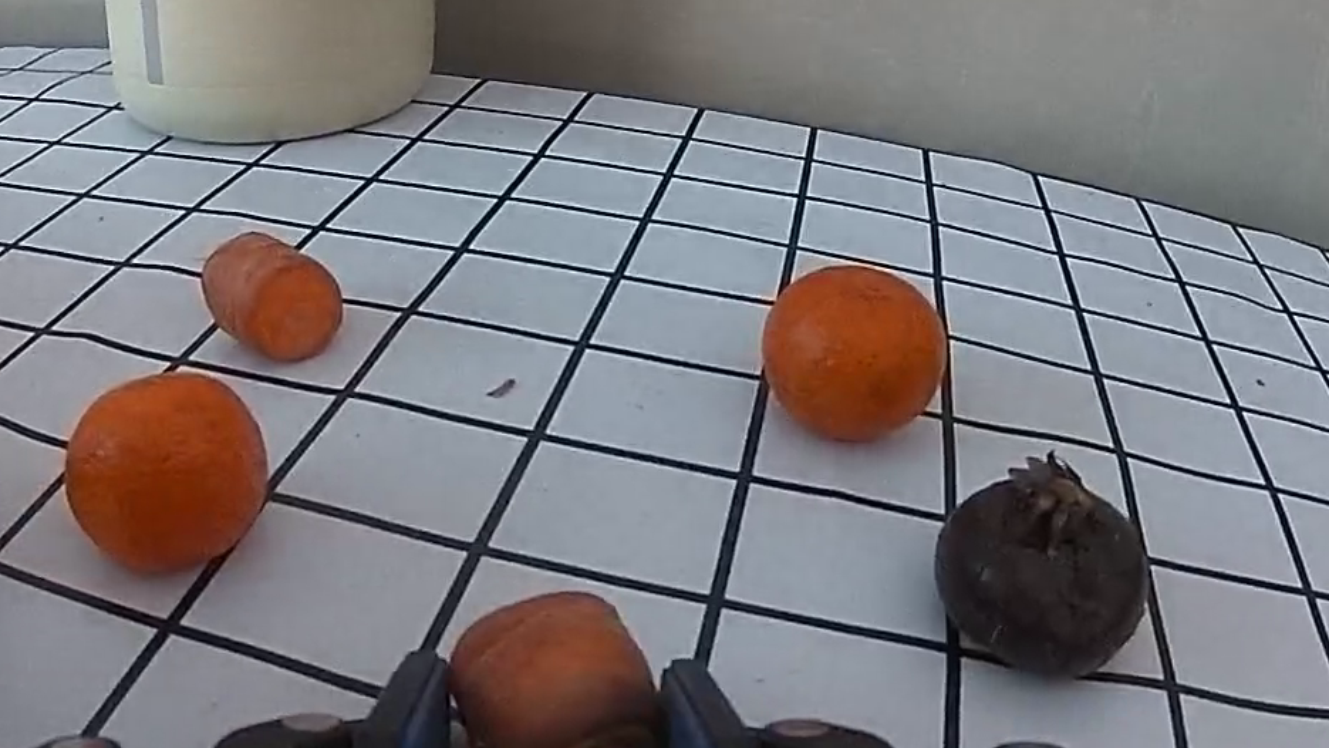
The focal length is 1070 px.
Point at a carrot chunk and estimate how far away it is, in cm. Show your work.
Pixel: (562, 703)
Endpoints: (465, 731), (653, 680)
Span in pixels = √((653 − 465)² + (731 − 680)²) = 195 px
True span ≈ 2.6 cm
Distance = focal length × true span / span in pixels = 1070 × 2.6 / 195 = 14.3 cm
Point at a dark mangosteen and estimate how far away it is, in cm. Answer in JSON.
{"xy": [1039, 565], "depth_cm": 18.1}
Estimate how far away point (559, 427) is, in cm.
24.9
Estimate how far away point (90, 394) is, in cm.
25.0
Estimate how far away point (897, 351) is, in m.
0.228
